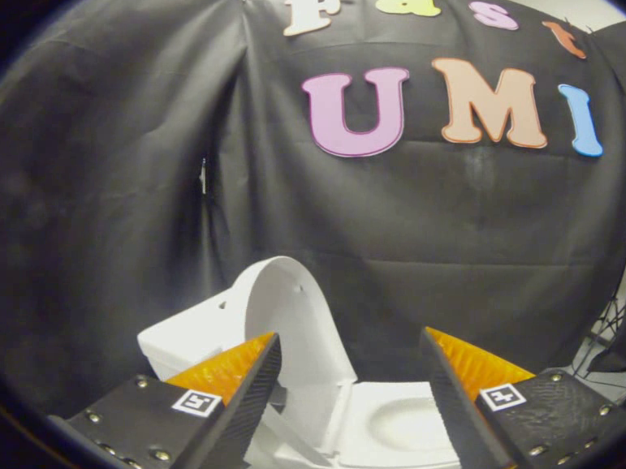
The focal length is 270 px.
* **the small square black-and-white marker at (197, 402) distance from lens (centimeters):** 7
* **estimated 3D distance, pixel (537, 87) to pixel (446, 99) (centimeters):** 36
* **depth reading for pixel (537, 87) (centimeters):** 48
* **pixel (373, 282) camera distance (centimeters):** 75
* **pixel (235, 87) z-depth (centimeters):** 77
